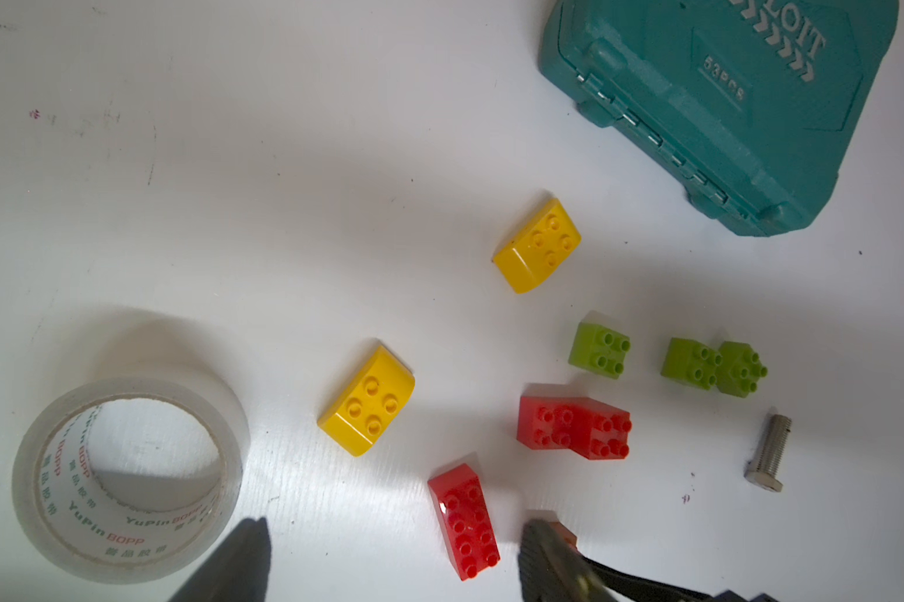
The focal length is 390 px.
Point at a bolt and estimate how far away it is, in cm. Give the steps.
Location: (770, 452)
Edges: (761, 487), (782, 415)
Apparent span = √((782 - 761)² + (487 - 415)²) = 75 px
Physical span ≈ 6.5 cm
Depth = focal length · physical span / apparent span = 390 · 6.5 / 75 = 33.8 cm
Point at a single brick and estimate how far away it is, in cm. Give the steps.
Location: (599, 353)
Edges: (593, 372), (607, 327)
Apparent span = √((607 - 593)² + (372 - 327)²) = 47 px
Physical span ≈ 3.2 cm
Depth = focal length · physical span / apparent span = 390 · 3.2 / 47 = 26.6 cm
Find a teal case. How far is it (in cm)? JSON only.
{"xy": [715, 91], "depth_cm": 25.2}
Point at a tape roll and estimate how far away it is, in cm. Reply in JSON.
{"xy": [31, 489], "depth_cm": 16.9}
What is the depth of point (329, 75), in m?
0.238
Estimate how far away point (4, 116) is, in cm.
19.6
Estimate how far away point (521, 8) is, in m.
0.269
